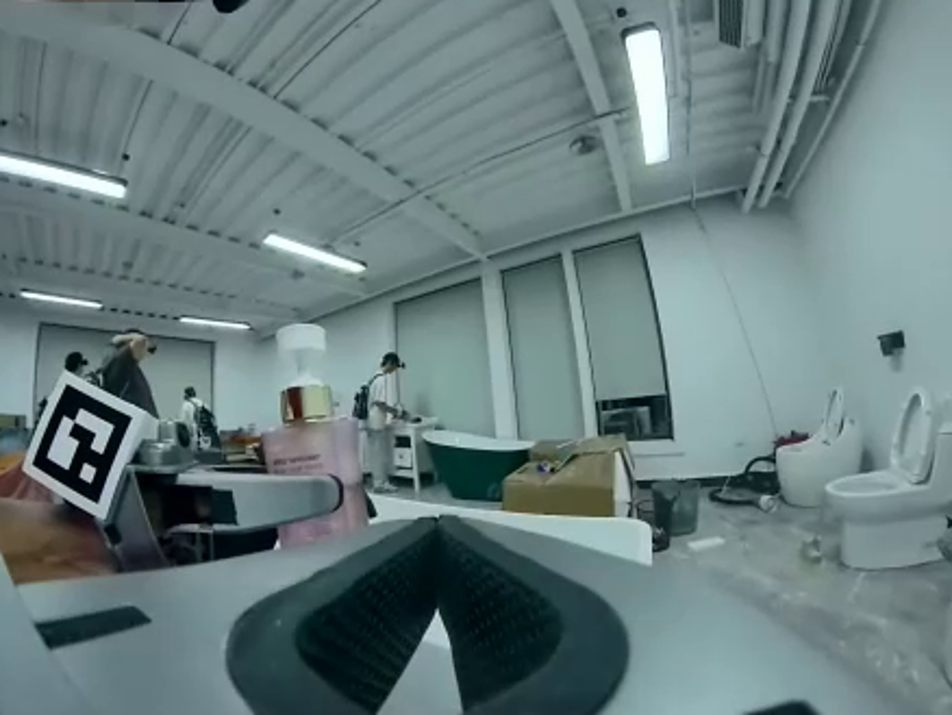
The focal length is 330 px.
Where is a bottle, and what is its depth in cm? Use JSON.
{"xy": [311, 442], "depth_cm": 20.6}
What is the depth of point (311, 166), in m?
2.37
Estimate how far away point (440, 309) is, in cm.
444.6
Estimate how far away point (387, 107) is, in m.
1.90
